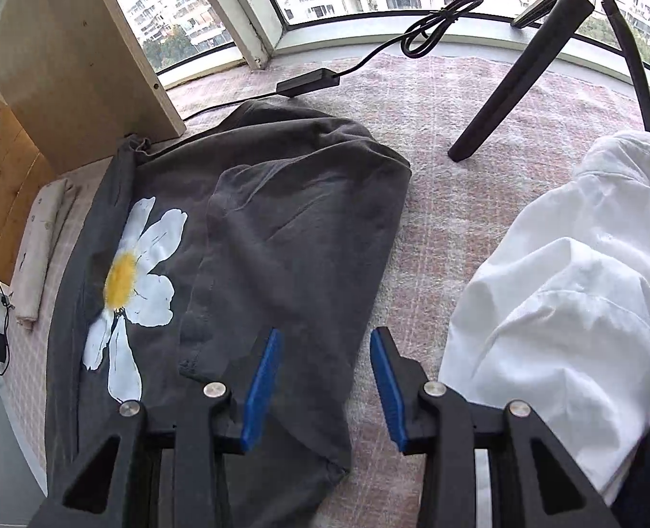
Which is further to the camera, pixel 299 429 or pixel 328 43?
pixel 328 43

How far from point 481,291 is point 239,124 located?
0.236 metres

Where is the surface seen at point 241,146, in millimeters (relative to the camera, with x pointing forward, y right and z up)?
(224, -69, 97)

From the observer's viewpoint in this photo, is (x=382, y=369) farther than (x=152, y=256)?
No

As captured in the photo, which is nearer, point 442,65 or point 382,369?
point 382,369

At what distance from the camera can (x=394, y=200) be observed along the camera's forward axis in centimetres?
16.9

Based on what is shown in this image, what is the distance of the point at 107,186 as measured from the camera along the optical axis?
0.914 feet

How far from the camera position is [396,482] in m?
0.120

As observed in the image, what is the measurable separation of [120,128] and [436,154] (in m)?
0.395

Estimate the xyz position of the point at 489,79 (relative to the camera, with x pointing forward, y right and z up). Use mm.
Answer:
(196, 148, 164)

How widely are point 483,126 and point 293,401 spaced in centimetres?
19.3

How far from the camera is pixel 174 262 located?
22.0 cm

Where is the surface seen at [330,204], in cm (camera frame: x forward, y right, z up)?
(17.5, 0.3, 3.6)

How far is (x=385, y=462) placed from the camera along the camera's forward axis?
127 mm

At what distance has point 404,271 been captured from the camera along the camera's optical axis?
0.162 metres

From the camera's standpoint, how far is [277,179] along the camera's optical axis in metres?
0.195

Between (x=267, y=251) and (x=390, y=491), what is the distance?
15.8cm

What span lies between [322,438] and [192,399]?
3.86 inches

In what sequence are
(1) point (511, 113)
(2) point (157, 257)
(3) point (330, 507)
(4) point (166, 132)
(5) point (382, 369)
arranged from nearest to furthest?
1. (5) point (382, 369)
2. (3) point (330, 507)
3. (1) point (511, 113)
4. (2) point (157, 257)
5. (4) point (166, 132)

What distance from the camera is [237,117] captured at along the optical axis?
243 millimetres

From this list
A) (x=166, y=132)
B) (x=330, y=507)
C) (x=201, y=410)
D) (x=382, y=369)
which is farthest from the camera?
(x=166, y=132)

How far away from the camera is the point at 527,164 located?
0.160 m

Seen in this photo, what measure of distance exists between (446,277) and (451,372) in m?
0.052
